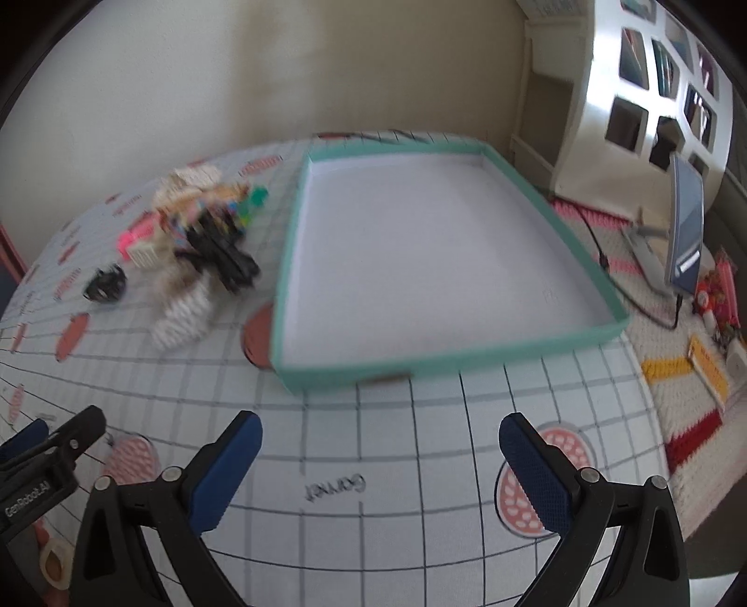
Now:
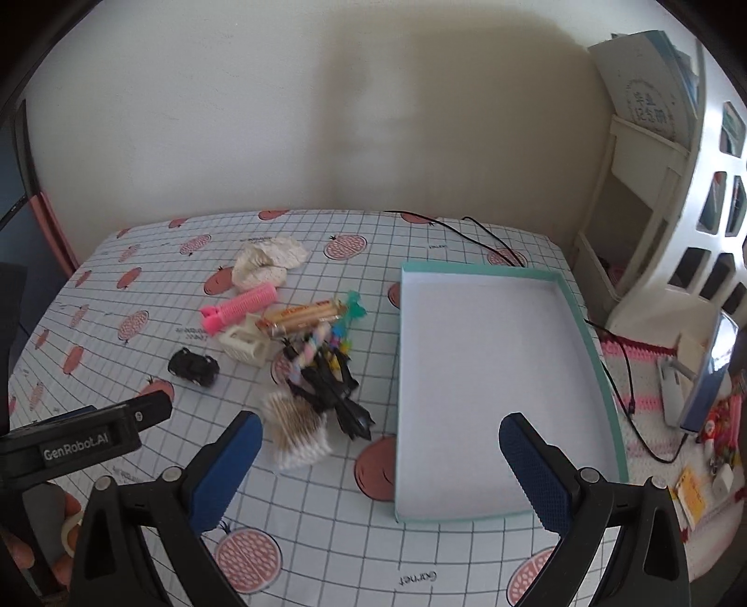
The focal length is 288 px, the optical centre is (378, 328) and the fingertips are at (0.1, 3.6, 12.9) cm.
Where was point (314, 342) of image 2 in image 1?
[200, 205]
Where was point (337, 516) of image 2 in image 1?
[220, 400]
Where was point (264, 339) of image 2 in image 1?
[167, 237]
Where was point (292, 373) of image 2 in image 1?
[177, 239]
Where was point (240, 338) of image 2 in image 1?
[144, 241]
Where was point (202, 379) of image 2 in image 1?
[110, 290]
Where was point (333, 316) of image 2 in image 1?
[233, 201]
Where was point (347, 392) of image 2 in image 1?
[229, 240]
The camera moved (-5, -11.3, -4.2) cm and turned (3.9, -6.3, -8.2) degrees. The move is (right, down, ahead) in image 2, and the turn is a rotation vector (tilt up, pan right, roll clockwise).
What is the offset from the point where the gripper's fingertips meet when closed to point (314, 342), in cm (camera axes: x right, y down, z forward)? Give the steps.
Same point in image 1: (200, 205)
Lens distortion: too large to triangulate
Depth by eye ≈ 23.6 cm
Right of the camera ≈ -5.4 cm
Down from the camera ≈ 1.1 cm
From the fingertips = (right, down, depth) - fingertips = (-5.4, 1.1, 23.6) - (0.1, 3.6, 12.9) = (-5.5, -2.5, 10.7) cm
Would the fingertips close on that exact spot? no
